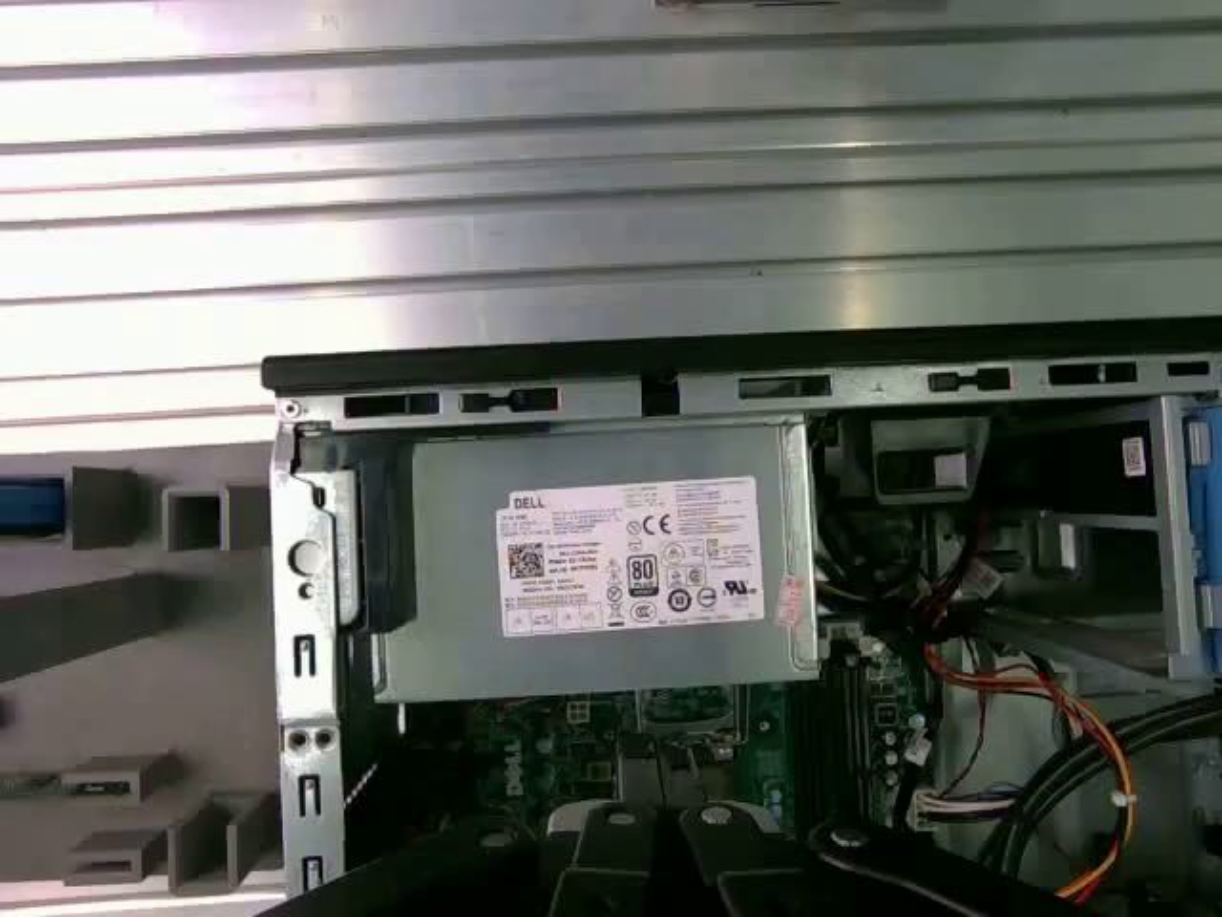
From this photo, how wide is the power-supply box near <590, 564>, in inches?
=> 3.0 inches
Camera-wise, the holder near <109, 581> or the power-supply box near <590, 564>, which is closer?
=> The power-supply box
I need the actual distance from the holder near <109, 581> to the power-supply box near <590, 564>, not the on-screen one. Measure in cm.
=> 24.8 centimeters
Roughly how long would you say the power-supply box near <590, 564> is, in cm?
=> 11.7 centimeters
